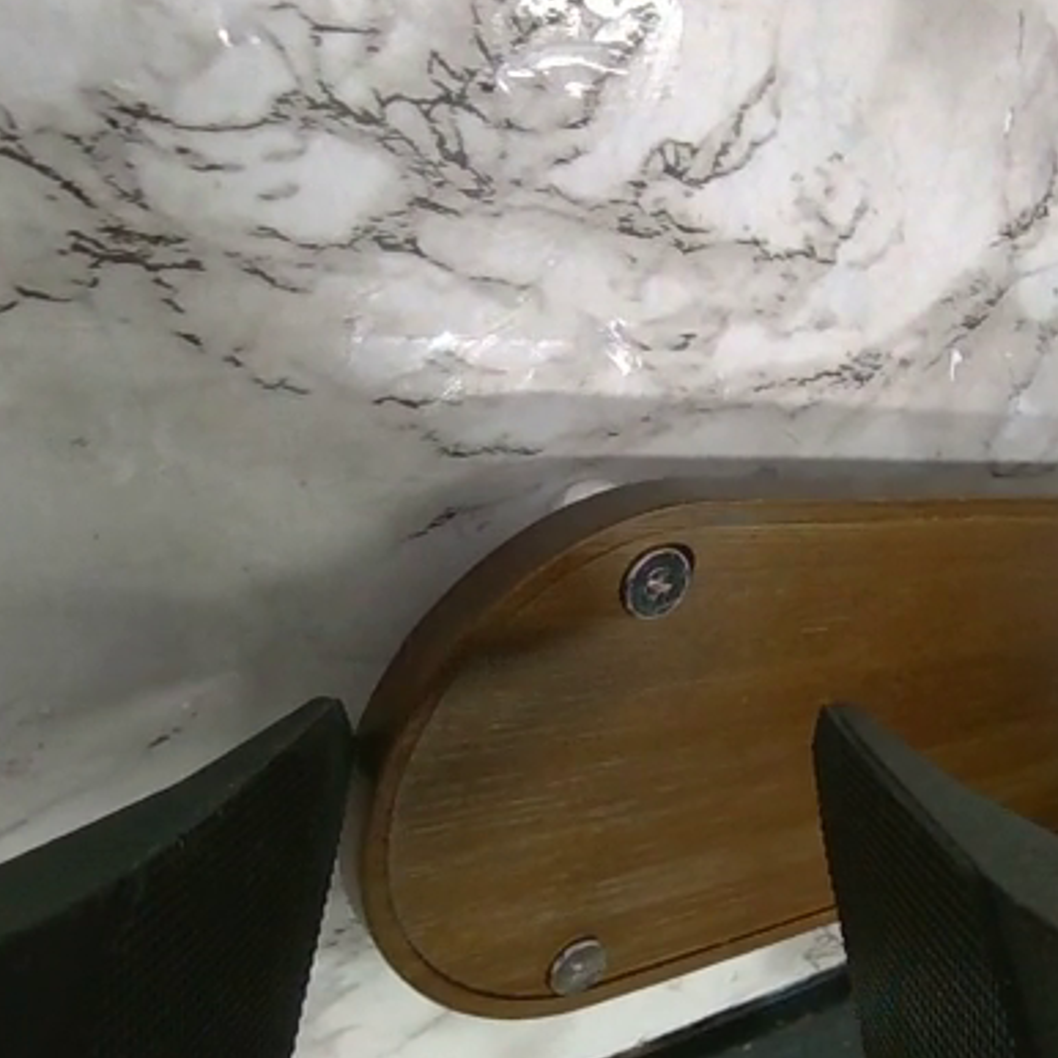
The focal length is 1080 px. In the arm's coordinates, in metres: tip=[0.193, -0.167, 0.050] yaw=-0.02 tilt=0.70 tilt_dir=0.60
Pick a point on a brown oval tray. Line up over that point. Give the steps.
Brown oval tray: at (593, 774)
Where the gripper would land: (532, 682)
Offset right in the picture ≈ 0.010 m
Offset up in the picture ≈ -0.022 m
Picture right, in the arm's axes = (cos(yaw), sin(yaw)) = (cos(-0.02), sin(-0.02)) = (1.000, -0.020)
Picture up, in the arm's axes = (-sin(yaw), cos(yaw)) = (0.020, 1.000)
Move = offset right * picture right + offset up * picture up = 0.010 * (1.000, -0.020) + (-0.022) * (0.020, 1.000) = (0.010, -0.022) m
Goal = tip + move = (0.193, -0.167) + (0.010, -0.022) = (0.203, -0.189) m
Length of the move = sqrt(0.010^2 + (-0.022)^2) = 0.024 m
Lined up to begin with (within 0.02 m)? 0.024 >= 0.02, so no
